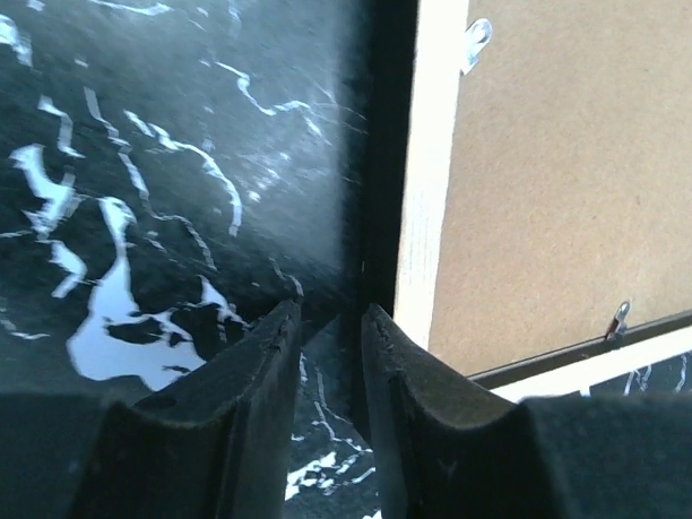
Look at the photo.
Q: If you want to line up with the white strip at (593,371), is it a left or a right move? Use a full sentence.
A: Relative to my fingers, the white strip at (593,371) is on my right.
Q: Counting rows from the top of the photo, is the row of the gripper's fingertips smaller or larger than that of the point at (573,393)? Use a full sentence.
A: The row number is smaller for the gripper's fingertips.
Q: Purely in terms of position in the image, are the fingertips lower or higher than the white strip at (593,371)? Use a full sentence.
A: In the image, the fingertips appear higher than the white strip at (593,371).
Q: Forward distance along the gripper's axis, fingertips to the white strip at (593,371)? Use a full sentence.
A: The gripper's remaining advance to be level with the white strip at (593,371) is 1.7 cm.
